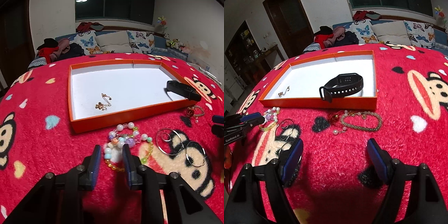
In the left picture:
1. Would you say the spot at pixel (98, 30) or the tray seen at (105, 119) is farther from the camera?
The spot at pixel (98, 30)
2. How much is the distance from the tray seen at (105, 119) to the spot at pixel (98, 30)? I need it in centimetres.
192.6 centimetres
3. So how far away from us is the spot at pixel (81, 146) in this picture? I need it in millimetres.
136 millimetres
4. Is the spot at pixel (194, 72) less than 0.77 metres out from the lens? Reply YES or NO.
YES
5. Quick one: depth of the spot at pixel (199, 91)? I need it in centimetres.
27.6 centimetres
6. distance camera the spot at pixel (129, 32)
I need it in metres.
1.448 metres
